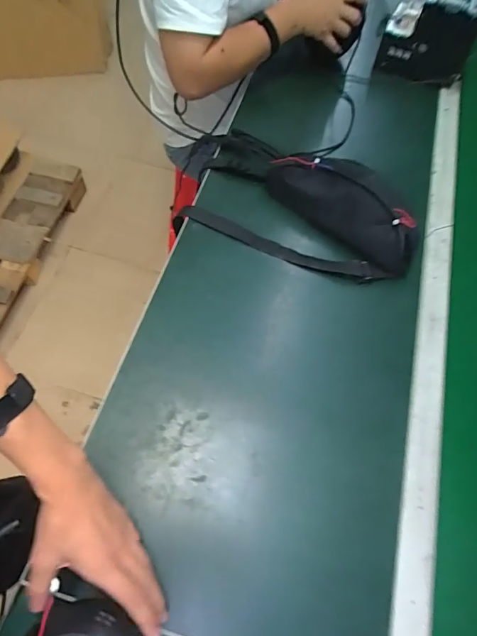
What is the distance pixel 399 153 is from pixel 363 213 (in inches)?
12.37

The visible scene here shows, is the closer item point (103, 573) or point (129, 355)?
point (103, 573)

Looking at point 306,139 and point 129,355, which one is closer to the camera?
point 129,355

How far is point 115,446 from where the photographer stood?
0.523 meters

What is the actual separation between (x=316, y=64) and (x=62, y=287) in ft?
3.631

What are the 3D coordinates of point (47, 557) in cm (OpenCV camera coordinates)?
(-17.5, 21.9, 37.9)

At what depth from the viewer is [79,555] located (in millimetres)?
381

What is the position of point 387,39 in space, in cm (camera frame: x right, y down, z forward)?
(30.6, -57.0, 84.7)

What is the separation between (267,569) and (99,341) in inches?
44.39

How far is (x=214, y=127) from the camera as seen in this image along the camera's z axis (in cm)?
98.6

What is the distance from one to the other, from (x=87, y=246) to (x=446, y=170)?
123.0cm

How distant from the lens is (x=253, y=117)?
0.857 metres

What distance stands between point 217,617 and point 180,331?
348 mm

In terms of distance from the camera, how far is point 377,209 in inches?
25.00

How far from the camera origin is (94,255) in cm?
153.9

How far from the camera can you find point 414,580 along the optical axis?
1.528ft

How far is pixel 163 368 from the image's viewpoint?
58.2 cm

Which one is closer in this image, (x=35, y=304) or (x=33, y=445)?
(x=33, y=445)

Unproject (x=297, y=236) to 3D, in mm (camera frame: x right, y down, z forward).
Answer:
(97, -134, 683)

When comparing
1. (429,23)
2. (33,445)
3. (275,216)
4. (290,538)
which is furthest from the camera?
(429,23)

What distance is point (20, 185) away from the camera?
61.28 inches

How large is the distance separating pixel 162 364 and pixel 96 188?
53.04 inches

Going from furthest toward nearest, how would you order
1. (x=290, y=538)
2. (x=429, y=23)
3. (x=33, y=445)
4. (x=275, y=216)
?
(x=429, y=23), (x=275, y=216), (x=290, y=538), (x=33, y=445)
